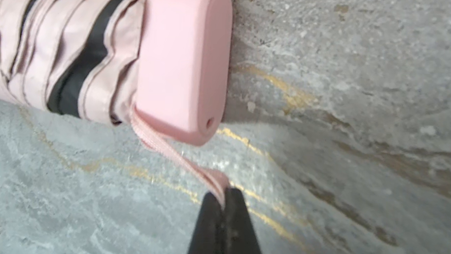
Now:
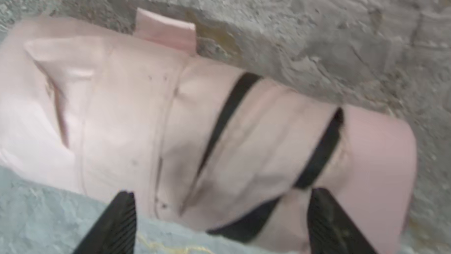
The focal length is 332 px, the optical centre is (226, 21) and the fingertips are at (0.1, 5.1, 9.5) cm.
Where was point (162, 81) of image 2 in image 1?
out of view
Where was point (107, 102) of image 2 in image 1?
out of view
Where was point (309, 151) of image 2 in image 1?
[103, 5]
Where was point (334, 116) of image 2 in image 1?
out of view
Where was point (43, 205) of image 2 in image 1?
out of view
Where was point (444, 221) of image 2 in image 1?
[308, 72]
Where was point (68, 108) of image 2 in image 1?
out of view
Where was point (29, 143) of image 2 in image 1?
out of view
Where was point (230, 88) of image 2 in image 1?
out of view
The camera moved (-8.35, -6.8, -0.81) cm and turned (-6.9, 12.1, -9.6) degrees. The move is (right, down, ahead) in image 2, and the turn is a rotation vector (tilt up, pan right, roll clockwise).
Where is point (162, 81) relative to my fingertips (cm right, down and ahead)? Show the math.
Match in image 1: out of view, so can't triangulate
Estimated depth ≈ 11.5 cm
Right of the camera ≈ -2.2 cm
Down from the camera ≈ 1.9 cm
Offset = (right, down, depth) - fingertips = (-2.2, 1.9, 11.5) - (0.1, 5.1, 9.5) = (-2.3, -3.2, 2.0) cm
Between the fingers? no
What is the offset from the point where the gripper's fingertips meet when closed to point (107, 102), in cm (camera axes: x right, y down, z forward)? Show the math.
Match in image 1: out of view, so can't triangulate
Estimated depth ≈ 11.4 cm
Right of the camera ≈ -4.1 cm
Down from the camera ≈ 2.6 cm
Offset = (right, down, depth) - fingertips = (-4.1, 2.6, 11.4) - (0.1, 5.1, 9.5) = (-4.2, -2.5, 1.9) cm
Between the fingers? no
